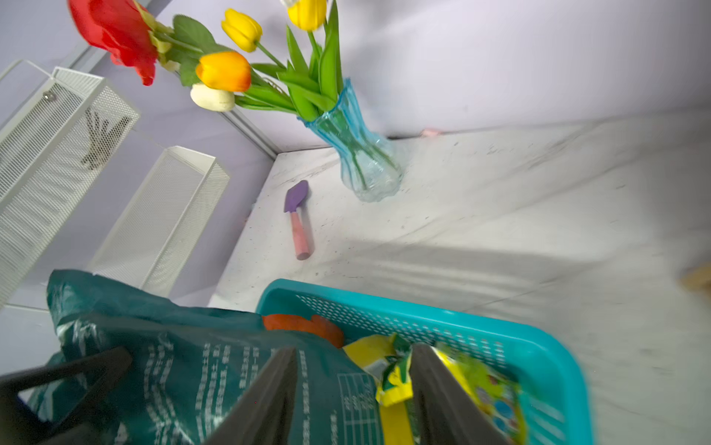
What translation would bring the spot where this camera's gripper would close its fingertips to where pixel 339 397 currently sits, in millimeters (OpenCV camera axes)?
(-11, 93, 119)

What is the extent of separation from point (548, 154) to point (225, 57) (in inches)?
16.17

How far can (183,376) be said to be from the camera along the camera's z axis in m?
0.195

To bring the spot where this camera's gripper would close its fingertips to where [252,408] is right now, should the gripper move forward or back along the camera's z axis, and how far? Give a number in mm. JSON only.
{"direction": "back", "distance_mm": 31}

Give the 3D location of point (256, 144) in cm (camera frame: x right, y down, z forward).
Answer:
(-27.2, -19.8, 71.1)

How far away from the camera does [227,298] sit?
0.576 m

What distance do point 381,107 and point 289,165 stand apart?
33.0 cm

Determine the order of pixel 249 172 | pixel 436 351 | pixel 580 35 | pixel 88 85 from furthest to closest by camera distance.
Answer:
pixel 249 172 > pixel 88 85 > pixel 580 35 > pixel 436 351

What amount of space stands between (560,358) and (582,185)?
230 mm

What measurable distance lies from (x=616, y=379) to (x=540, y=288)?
0.090 m

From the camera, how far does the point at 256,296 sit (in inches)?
20.85

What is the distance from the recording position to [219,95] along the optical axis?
0.281 metres

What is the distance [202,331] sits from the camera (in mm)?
217

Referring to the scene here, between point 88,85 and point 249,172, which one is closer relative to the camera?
point 88,85

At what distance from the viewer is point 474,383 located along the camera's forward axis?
21.8 cm

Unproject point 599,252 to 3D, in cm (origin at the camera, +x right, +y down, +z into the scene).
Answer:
(27.5, 3.5, 27.4)

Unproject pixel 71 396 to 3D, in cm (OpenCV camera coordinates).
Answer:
(-20.6, 12.2, 18.3)

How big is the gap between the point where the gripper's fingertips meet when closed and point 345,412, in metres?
0.153

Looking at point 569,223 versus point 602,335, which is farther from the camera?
point 569,223

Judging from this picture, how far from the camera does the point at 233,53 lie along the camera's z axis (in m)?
0.235

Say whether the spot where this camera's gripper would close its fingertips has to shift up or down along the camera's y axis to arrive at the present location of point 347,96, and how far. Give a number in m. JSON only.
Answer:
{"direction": "up", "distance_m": 0.195}

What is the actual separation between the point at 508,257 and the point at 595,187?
126mm

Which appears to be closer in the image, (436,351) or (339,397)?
(339,397)

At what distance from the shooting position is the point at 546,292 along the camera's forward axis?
0.930 feet

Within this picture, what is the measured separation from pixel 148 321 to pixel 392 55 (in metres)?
0.401

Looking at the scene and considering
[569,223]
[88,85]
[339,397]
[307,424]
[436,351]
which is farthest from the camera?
[88,85]

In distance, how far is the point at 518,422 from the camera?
19.5 cm
